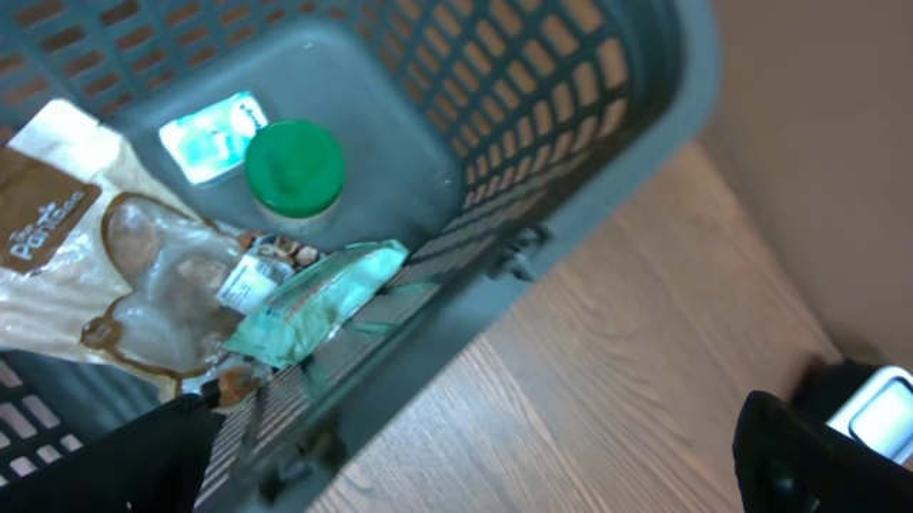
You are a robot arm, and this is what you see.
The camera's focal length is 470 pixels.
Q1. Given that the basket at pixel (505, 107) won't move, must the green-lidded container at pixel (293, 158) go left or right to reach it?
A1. right

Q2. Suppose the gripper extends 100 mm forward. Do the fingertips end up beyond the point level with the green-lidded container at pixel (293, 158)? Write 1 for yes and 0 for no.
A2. 0

